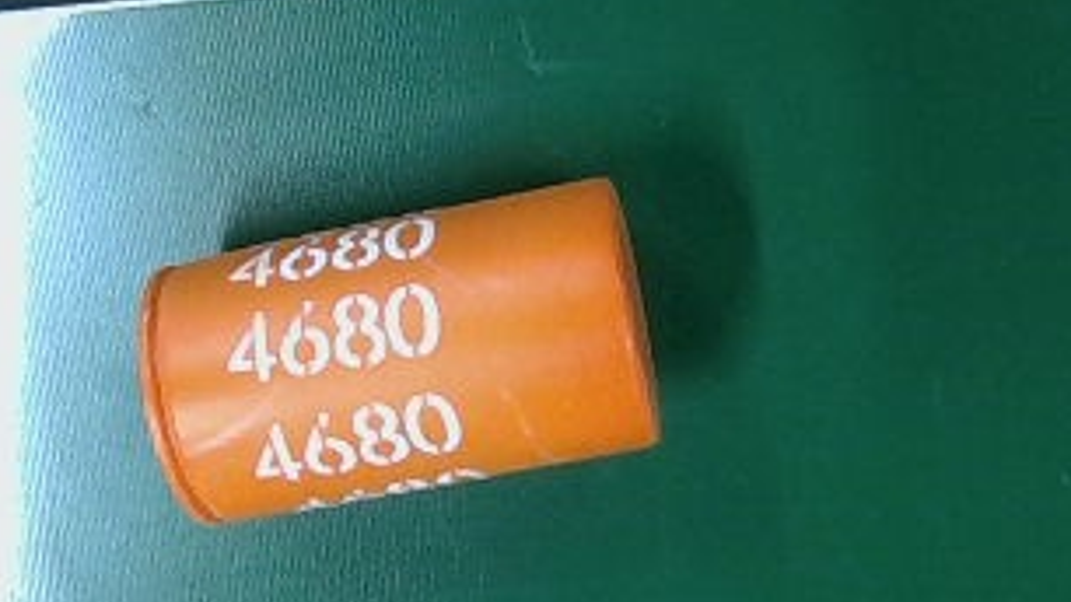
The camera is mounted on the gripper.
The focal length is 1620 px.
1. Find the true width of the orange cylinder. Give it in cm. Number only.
4.4
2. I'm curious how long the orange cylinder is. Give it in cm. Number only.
8.3
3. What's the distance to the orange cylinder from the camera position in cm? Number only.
25.4
